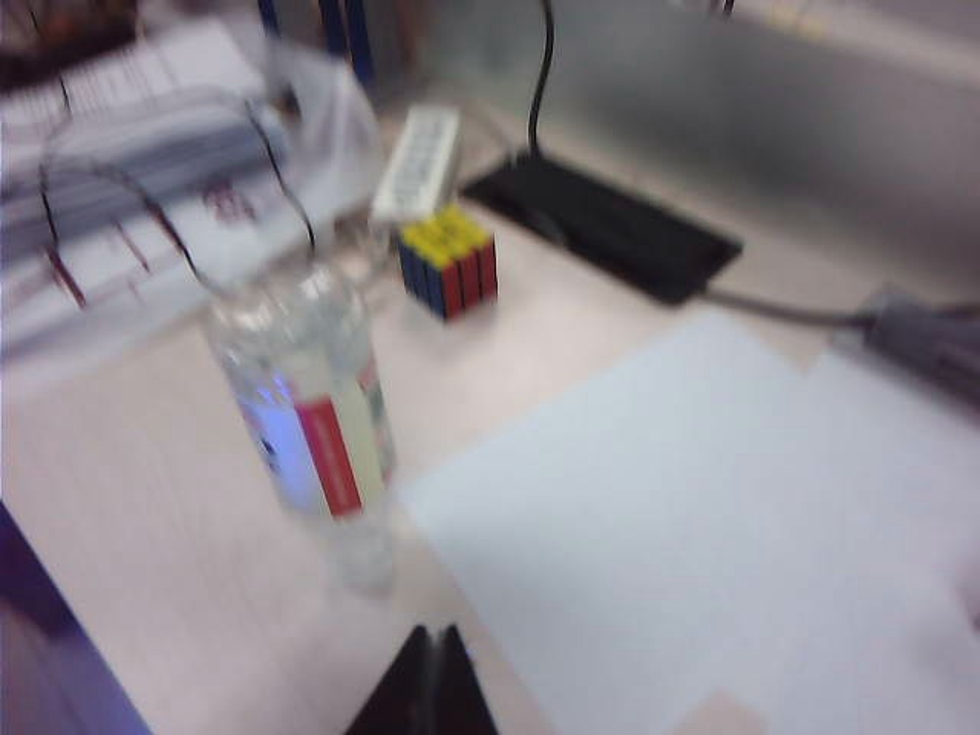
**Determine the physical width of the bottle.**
5.8cm.

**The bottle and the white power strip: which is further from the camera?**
The white power strip.

